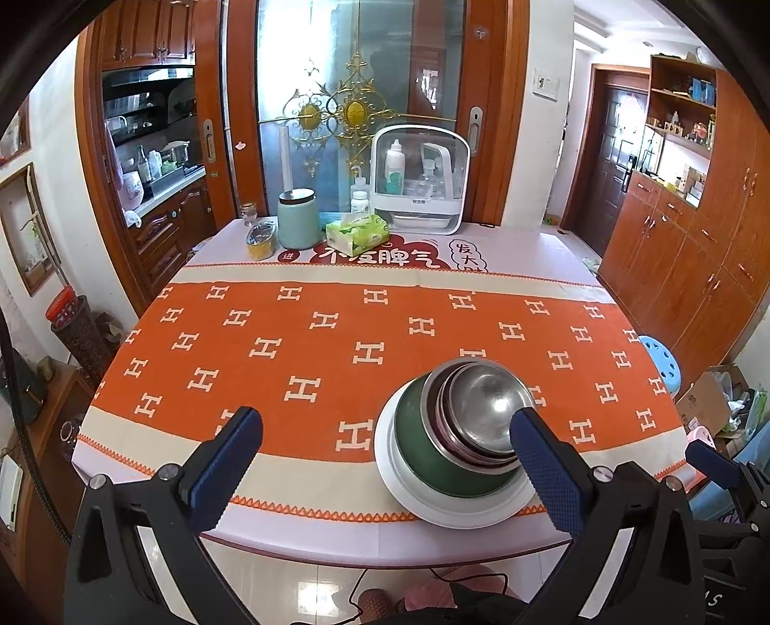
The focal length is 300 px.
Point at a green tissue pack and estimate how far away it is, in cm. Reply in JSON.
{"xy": [357, 232], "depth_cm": 66.8}
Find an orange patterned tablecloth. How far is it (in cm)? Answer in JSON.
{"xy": [337, 346], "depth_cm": 47.8}
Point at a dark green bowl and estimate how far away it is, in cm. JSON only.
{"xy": [424, 447], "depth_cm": 29.0}
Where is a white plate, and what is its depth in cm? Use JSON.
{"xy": [390, 474], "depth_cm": 31.1}
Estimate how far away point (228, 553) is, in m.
0.714
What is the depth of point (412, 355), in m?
0.472
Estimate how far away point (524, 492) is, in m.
0.287
